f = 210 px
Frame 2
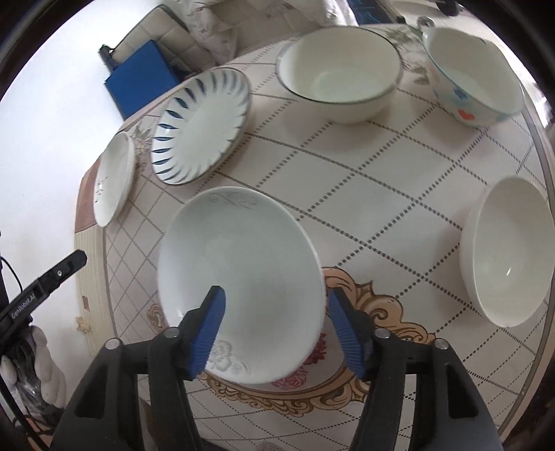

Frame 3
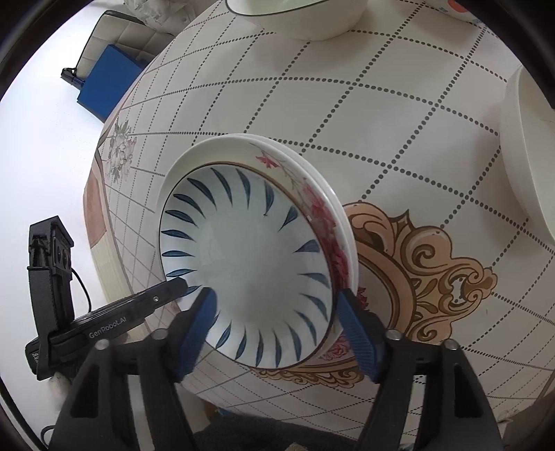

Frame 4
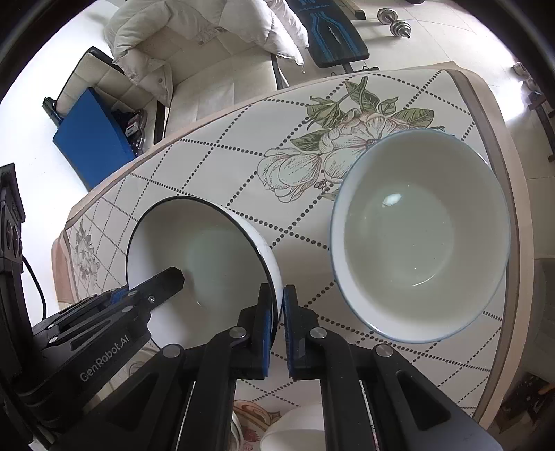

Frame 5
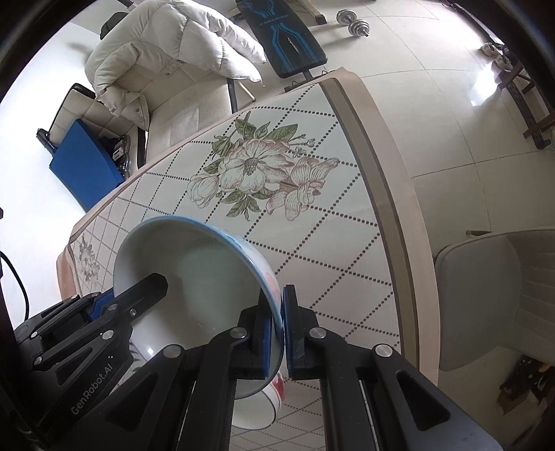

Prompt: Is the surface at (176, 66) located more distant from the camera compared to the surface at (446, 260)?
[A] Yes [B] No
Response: [A]

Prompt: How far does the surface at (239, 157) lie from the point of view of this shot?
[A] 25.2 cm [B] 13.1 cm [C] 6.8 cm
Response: [A]

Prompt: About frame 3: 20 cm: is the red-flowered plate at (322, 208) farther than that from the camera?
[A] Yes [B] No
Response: [B]

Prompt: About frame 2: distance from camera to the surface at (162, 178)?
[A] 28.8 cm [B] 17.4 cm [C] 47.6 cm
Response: [A]

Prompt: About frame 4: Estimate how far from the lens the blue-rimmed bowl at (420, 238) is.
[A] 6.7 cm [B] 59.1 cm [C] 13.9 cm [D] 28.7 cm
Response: [C]

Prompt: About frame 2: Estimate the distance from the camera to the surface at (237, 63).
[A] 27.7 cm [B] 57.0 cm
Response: [A]

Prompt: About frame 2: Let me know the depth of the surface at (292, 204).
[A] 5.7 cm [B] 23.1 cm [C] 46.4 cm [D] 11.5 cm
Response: [B]

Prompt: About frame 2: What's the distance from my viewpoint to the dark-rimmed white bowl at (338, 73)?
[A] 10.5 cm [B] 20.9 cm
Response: [B]

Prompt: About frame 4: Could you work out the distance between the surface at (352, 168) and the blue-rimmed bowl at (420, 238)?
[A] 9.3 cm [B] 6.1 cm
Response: [A]

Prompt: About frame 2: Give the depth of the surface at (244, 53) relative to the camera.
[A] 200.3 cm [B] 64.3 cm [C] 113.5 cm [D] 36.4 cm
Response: [B]

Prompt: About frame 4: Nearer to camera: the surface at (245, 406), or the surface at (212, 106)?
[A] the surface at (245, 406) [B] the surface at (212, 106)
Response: [A]

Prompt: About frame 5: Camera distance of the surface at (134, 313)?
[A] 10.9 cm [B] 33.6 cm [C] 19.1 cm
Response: [A]

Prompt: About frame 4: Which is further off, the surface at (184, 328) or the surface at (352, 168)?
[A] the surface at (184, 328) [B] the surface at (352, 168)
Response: [A]

